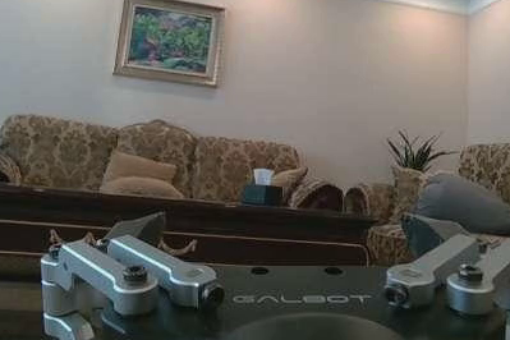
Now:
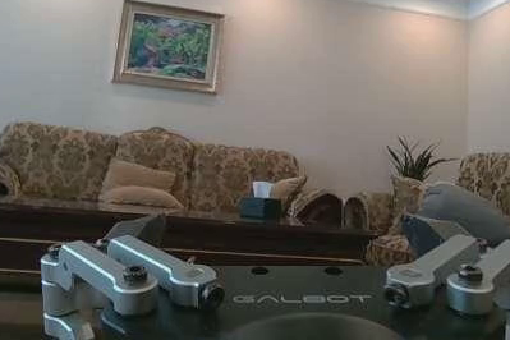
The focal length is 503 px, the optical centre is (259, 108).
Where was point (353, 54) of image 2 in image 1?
[353, 48]
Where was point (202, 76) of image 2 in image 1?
[203, 69]
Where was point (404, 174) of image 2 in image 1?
[404, 165]
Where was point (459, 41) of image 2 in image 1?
[459, 35]
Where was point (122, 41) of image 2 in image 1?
[122, 34]
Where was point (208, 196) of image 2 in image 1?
[209, 188]
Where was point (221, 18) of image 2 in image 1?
[222, 11]
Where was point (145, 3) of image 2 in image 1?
out of view
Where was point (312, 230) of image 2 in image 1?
[312, 215]
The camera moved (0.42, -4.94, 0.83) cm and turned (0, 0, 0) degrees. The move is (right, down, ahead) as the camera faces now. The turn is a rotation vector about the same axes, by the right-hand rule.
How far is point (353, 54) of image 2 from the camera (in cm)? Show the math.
Match in image 1: (353, 48)
Lens distortion: small
Without the rotation = (353, 48) rotated by (0, 0, 0) degrees = (353, 48)
Disparity in y = 48 − 54 = -6 px, too small to triangulate
Depth ≈ 415.9 cm
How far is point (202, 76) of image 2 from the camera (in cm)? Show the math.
Match in image 1: (203, 69)
Lens distortion: small
Without the rotation = (203, 69) rotated by (0, 0, 0) degrees = (203, 69)
Disparity in y = 69 − 76 = -7 px, too small to triangulate
Depth ≈ 384.3 cm
